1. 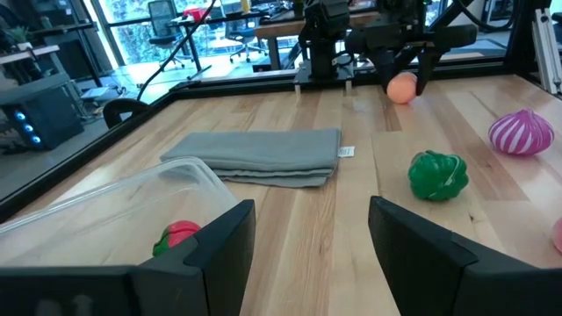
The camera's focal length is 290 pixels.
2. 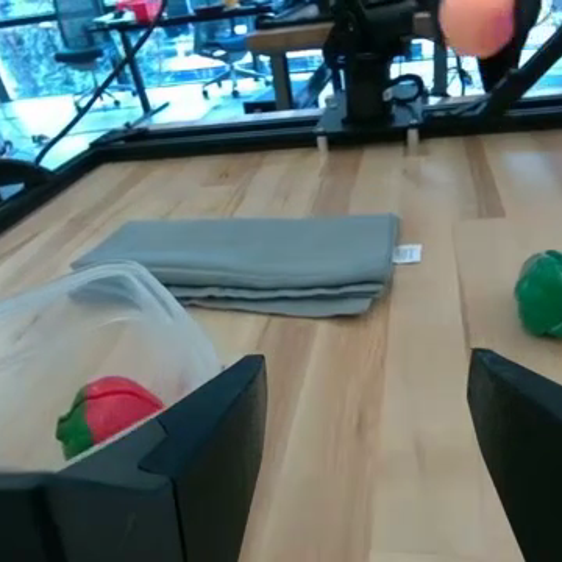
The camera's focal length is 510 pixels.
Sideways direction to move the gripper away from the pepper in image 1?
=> left
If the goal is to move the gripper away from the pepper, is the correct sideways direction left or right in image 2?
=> right
